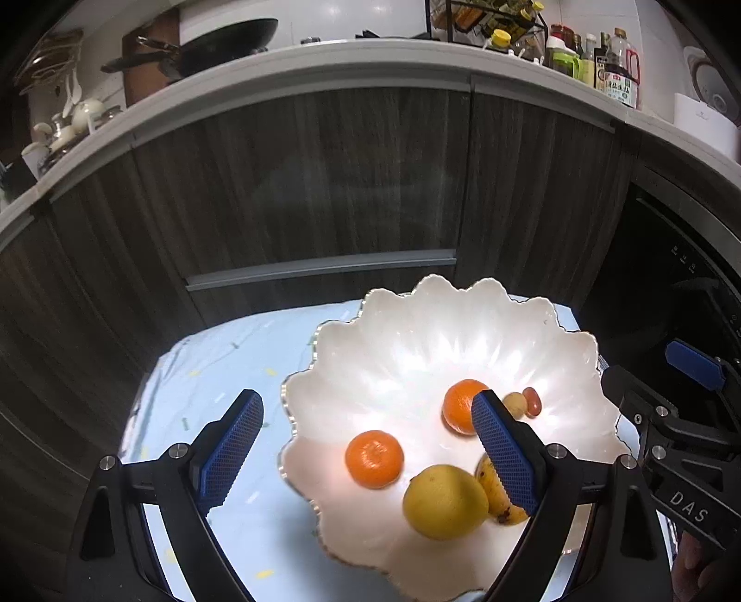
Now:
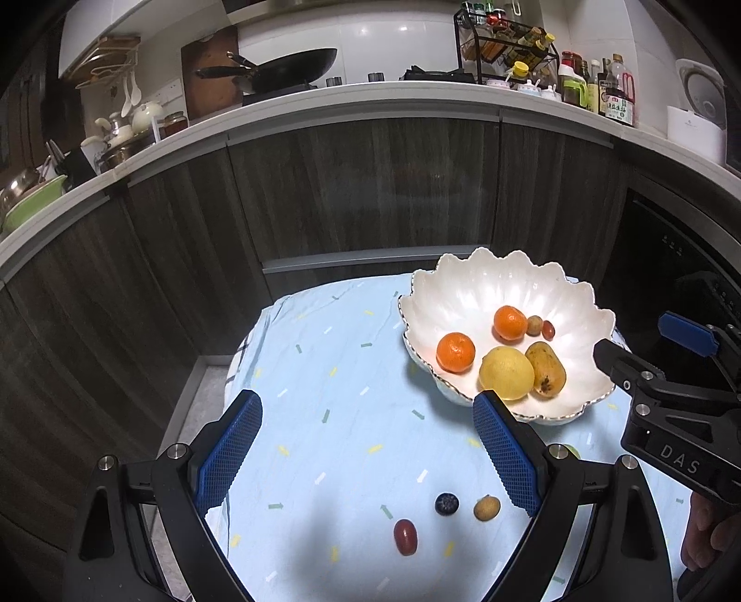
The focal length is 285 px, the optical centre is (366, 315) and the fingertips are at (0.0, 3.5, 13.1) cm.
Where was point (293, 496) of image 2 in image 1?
out of view
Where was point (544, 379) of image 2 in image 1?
[503, 512]
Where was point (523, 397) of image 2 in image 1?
[472, 528]
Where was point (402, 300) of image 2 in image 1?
[289, 384]
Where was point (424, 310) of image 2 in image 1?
[335, 380]
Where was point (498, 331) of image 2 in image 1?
[447, 421]
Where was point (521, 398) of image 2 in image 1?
[468, 530]
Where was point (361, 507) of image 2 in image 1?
out of view
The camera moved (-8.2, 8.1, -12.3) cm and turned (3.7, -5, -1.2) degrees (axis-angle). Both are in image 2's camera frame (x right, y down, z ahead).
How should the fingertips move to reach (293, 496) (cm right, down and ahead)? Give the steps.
Same point in image 1: out of view, so can't triangulate
Estimated depth ≈ 22.3 cm
Right of the camera ≈ -6.9 cm
Down from the camera ≈ 17.0 cm
From the fingertips = (right, down, depth) - fingertips = (-6.9, 17.0, 22.3) - (0.0, 3.5, 13.1) = (-6.9, 13.5, 9.2) cm
Between the fingers? no
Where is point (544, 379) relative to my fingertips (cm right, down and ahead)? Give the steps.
Same point in image 1: (503, 512)
Lens distortion: too large to triangulate
Estimated depth ≈ 25.3 cm
Right of the camera ≈ 18.8 cm
Down from the camera ≈ 6.8 cm
From the fingertips = (right, down, depth) - fingertips = (18.8, 6.8, 25.3) - (0.0, 3.5, 13.1) = (18.8, 3.3, 12.2) cm
Between the fingers? no
